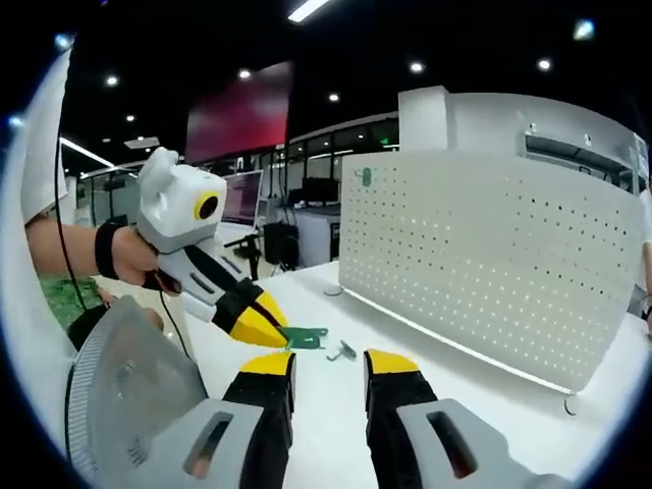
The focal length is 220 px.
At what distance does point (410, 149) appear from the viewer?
7.993ft

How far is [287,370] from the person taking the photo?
8.4 centimetres

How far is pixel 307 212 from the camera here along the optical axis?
270.0 cm

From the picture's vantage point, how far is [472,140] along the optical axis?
1986 mm

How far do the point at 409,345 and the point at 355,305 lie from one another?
0.623 feet

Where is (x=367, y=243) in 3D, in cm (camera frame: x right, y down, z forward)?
(9.1, -1.9, 51.3)

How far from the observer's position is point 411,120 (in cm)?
231.8

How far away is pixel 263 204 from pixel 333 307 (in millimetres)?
4840

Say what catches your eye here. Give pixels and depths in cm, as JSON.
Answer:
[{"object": "green hook", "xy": [304, 334], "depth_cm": 17.1}]

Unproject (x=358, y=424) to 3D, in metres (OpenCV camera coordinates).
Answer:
(0.038, 0.230, 0.218)

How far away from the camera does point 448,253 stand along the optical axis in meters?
0.354

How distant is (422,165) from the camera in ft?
1.185

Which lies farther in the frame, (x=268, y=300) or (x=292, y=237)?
(x=292, y=237)

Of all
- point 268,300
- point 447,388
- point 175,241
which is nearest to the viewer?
point 175,241

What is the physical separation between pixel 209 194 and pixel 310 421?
291mm

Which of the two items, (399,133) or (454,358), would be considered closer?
(454,358)

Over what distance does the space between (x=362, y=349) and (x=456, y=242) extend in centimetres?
26.3

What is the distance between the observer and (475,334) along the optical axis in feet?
1.052
